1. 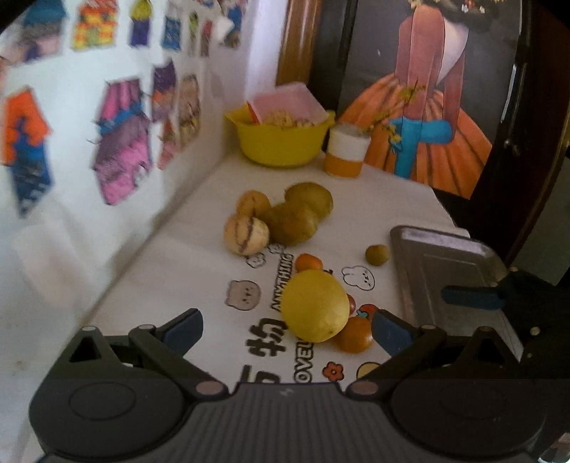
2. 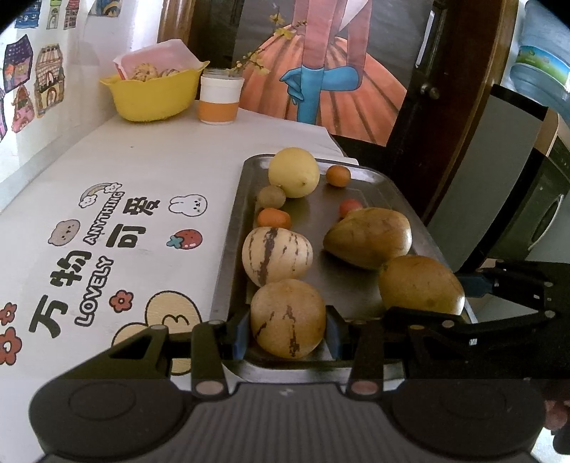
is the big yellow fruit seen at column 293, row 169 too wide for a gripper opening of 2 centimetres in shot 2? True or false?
true
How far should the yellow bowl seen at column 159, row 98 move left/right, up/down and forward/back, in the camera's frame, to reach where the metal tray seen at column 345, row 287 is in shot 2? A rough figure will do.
right: 27 centimetres, down: 29 centimetres, back: 16 centimetres
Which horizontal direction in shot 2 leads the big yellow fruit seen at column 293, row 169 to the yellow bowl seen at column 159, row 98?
left
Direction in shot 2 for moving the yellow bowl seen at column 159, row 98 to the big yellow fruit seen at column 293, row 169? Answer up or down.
down
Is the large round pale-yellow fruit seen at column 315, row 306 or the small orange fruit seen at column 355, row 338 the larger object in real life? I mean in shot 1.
the large round pale-yellow fruit
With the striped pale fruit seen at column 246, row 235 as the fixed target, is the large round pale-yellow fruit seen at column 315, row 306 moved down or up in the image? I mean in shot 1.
up
